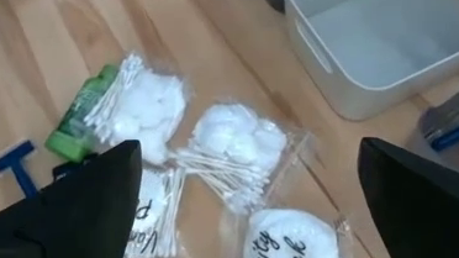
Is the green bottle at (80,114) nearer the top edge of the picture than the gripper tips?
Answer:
yes
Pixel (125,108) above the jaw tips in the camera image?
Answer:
yes
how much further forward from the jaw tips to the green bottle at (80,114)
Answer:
244 mm
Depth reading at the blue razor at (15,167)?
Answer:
375 mm
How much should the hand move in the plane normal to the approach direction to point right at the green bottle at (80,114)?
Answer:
left by 141 mm and down by 93 mm
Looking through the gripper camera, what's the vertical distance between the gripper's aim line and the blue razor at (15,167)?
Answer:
down by 141 mm
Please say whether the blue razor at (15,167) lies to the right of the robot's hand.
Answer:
no
